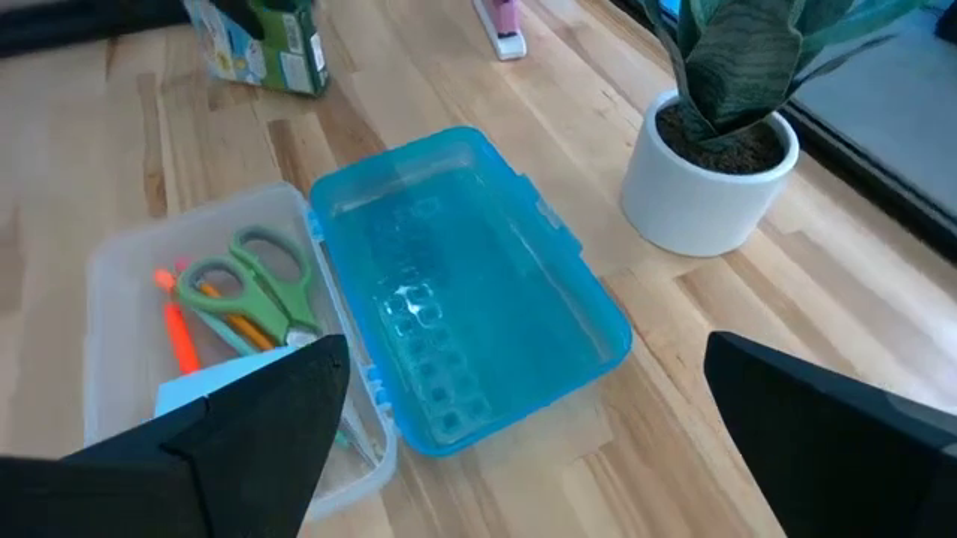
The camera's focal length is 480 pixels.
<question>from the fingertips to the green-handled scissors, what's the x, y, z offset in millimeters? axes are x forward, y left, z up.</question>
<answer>194, 147, -1</answer>
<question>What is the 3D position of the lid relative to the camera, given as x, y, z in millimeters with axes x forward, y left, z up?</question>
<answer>307, -4, -34</answer>
